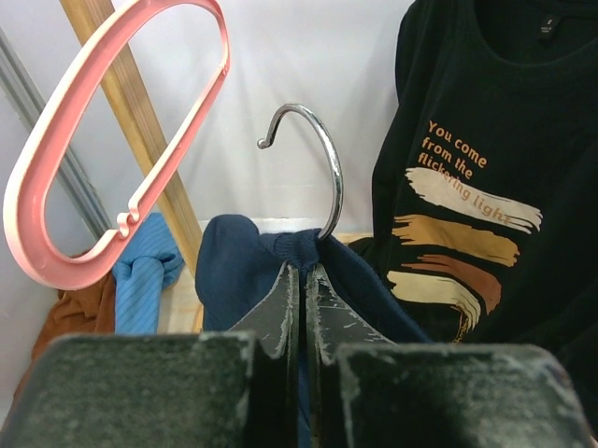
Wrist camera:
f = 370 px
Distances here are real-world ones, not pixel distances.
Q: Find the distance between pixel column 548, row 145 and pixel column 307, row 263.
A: Close to 25.7 cm.
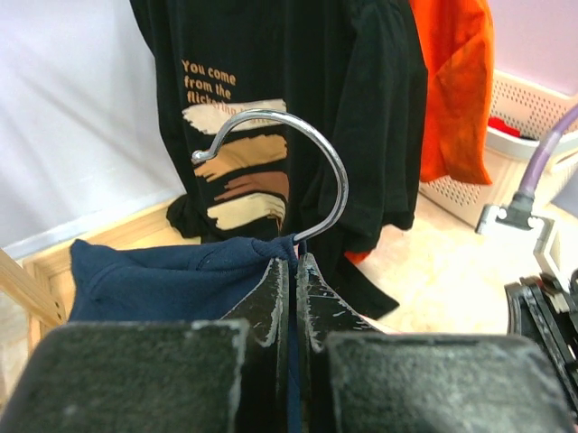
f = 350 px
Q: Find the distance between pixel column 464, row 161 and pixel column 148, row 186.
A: Close to 62.8 cm.
